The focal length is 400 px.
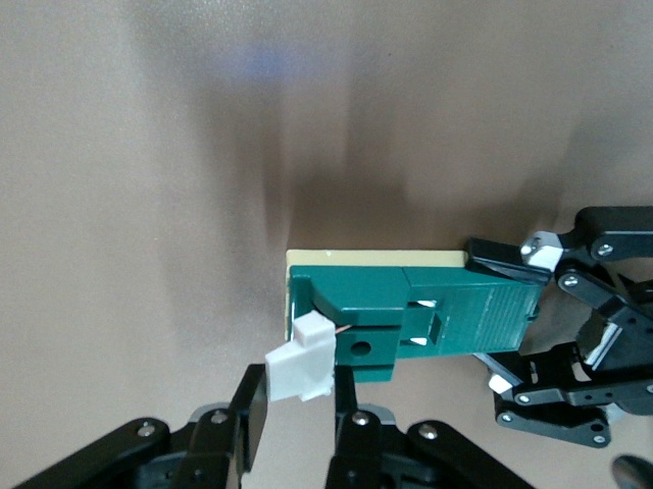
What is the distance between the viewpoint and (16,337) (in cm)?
19.4

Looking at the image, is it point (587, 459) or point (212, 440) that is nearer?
point (212, 440)

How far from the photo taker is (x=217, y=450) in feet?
0.34

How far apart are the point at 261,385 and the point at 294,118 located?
108mm

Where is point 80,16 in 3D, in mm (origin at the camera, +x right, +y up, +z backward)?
(-89, 82, -140)

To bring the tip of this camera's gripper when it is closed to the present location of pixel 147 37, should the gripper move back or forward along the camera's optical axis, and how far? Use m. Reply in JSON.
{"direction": "back", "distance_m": 0.018}

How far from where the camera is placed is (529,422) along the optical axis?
0.721ft

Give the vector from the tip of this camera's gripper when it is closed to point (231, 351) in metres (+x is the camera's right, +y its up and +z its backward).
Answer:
(-0.042, 0.002, -0.049)

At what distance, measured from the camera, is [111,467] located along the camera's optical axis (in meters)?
0.10

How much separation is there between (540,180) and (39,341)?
0.26 m

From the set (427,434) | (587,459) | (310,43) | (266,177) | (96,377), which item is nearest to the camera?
(427,434)

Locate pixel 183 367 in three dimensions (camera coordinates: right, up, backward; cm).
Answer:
(-7.9, -6.6, -21.4)

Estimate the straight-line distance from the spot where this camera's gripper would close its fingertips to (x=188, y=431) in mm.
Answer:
54

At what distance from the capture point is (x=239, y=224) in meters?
0.18

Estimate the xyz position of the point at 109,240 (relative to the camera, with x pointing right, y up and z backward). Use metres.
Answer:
(-0.099, 0.002, -0.178)

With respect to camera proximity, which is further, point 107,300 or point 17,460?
point 17,460

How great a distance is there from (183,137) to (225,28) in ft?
0.15

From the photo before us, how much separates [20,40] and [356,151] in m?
0.13

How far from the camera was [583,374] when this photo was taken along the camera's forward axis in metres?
0.22

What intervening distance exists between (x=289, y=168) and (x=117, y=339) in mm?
126

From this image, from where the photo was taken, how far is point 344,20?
151mm

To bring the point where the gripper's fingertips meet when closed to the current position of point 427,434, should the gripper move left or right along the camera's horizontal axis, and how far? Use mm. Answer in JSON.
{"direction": "right", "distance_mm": 38}

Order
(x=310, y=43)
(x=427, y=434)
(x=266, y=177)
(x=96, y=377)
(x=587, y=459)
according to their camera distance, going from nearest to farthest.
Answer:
(x=427, y=434) < (x=310, y=43) < (x=266, y=177) < (x=96, y=377) < (x=587, y=459)

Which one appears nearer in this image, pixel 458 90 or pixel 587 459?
pixel 458 90

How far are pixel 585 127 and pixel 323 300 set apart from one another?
0.473 feet

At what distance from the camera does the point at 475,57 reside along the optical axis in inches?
6.38

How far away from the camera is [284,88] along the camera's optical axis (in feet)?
0.52
